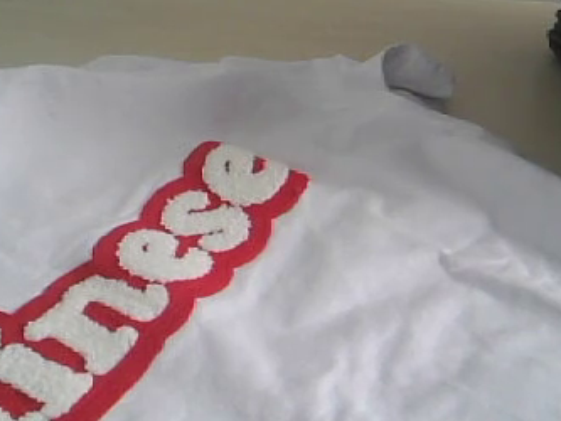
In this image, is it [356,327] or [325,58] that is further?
[325,58]

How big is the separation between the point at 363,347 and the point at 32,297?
14.3 centimetres

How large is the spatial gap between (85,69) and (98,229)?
0.172m

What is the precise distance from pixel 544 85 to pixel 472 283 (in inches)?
8.67

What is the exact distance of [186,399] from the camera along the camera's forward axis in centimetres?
32.9

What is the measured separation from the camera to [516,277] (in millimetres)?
386

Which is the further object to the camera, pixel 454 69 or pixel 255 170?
pixel 454 69

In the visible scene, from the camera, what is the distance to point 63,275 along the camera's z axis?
14.69 inches

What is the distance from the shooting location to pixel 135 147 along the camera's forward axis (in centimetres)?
46.1

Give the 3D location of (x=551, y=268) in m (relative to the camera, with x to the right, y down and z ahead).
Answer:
(0.126, 0.027, 0.390)

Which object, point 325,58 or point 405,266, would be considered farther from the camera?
point 325,58

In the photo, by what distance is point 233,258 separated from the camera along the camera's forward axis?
15.50 inches

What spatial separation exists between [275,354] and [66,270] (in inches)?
4.09

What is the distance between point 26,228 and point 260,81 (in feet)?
0.639

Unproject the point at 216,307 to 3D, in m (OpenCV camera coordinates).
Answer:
(-0.028, 0.043, 0.369)

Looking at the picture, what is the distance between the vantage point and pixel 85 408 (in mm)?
324

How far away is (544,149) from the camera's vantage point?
0.484 metres

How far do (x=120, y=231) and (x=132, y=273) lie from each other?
24 mm

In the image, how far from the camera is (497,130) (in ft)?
1.634

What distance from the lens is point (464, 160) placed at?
451 millimetres

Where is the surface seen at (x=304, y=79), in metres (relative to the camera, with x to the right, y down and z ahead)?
(0.015, -0.084, 0.530)
